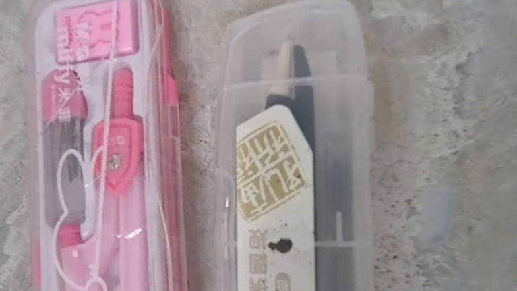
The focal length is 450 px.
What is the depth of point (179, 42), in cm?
16.5
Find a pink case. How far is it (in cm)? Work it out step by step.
Position in the image: (107, 164)
Opposite edges: (32, 237), (181, 231)
Apparent size = sqrt((181 - 32)^2 + (237 - 231)^2) = 149 px
Actual size: about 5.5 cm
Distance from the camera = focal length * actual size / apparent size = 450 * 5.5 / 149 = 16.6 cm
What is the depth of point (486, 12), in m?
0.138
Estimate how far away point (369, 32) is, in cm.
14.7
